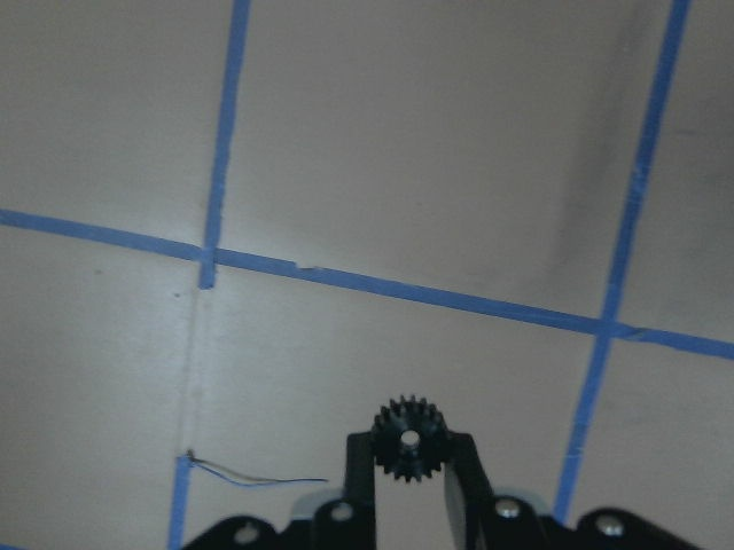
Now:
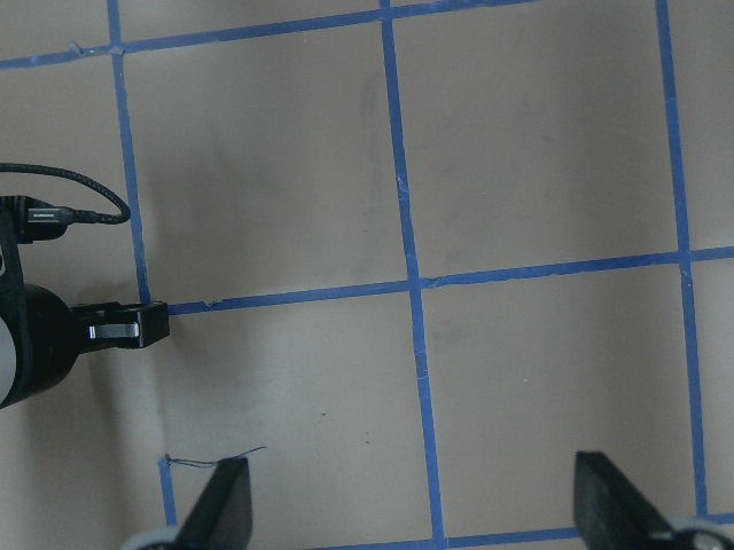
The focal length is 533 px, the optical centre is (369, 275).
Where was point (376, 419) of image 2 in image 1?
hidden
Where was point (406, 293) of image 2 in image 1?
[590, 337]
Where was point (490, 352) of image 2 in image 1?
[677, 449]
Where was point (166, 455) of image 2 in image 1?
[190, 451]
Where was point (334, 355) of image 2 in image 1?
[457, 391]
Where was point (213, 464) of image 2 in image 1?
[253, 482]
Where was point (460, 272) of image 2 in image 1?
[678, 329]
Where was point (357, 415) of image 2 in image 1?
hidden
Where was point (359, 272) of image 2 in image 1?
[532, 287]
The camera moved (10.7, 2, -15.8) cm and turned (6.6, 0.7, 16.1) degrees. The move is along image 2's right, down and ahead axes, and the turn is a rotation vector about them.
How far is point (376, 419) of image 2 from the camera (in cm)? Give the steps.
In image 1: hidden, so can't triangulate
Estimated depth ≈ 48.6 cm
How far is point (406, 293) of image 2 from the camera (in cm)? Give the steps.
In image 1: (590, 337)
Lens distortion: small
Corrected for the turn = (590, 337) rotated by (-6.6, -0.7, -16.1) degrees = (603, 335)
Shift in x = 603 - 406 = 197 px
Pixels from centre = 603 - 369 = 234 px
Depth = (focal length * move right - pixels from centre * move ahead) / shift = (533 * 10.7 - 234 * (-15.8)) / 197 = (5703.1 - (-3697.2)) / 197 = 9400.3 / 197 = 47.7 cm
